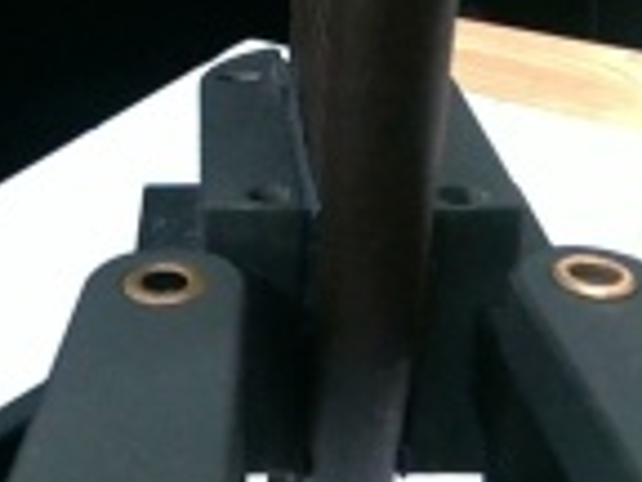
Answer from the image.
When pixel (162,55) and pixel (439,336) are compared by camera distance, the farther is pixel (162,55).
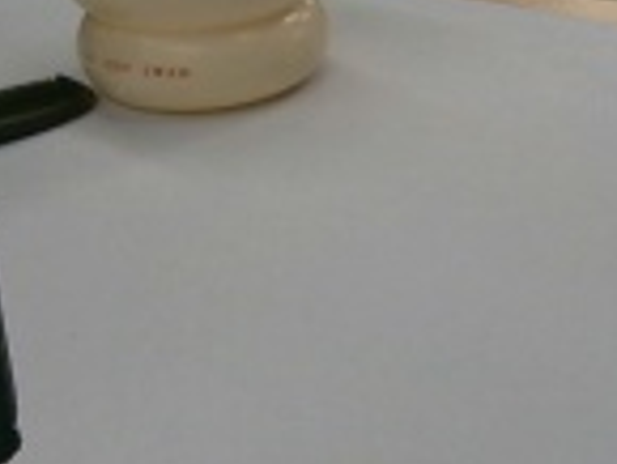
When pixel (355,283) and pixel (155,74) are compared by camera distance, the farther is pixel (155,74).
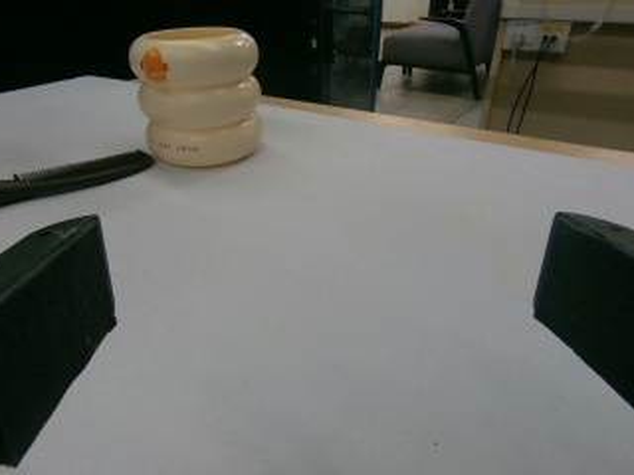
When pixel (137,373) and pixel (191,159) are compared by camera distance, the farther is pixel (191,159).
